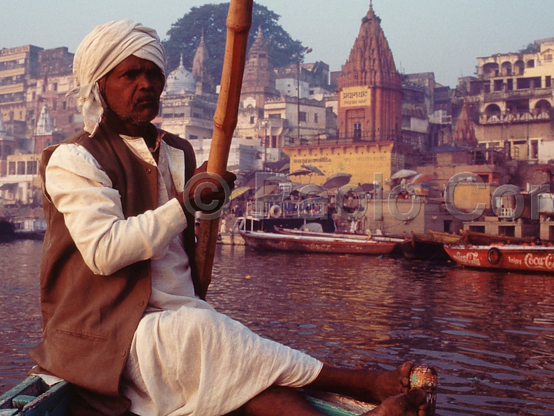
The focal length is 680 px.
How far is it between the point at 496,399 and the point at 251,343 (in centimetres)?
388

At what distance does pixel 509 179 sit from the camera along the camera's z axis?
111 ft

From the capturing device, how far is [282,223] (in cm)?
3048

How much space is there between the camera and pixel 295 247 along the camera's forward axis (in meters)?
25.2

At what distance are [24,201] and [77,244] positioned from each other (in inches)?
2216

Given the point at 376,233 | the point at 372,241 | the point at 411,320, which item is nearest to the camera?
the point at 411,320

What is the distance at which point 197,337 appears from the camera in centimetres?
208

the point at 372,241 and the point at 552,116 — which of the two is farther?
the point at 552,116

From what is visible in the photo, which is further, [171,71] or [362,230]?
[171,71]

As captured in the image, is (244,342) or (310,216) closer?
(244,342)

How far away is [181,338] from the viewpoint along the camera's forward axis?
208 cm

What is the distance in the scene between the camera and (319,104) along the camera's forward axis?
51551mm

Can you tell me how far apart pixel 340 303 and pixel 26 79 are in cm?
6991

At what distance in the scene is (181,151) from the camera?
2.57 metres

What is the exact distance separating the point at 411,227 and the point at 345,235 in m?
5.29

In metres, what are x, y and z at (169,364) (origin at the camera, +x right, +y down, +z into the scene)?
(-0.33, 0.48, 2.10)

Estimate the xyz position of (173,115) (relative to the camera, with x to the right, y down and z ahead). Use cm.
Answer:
(-816, -727, 5339)

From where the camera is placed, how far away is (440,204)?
2962cm

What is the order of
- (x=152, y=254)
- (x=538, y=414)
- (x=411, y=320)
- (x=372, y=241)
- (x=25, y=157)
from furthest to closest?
(x=25, y=157) > (x=372, y=241) > (x=411, y=320) > (x=538, y=414) > (x=152, y=254)

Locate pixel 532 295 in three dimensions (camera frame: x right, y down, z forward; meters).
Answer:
(4.75, 1.62, 12.57)

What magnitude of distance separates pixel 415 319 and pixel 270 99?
45.1 metres

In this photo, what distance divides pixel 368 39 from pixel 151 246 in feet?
136

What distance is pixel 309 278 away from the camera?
15.8 m
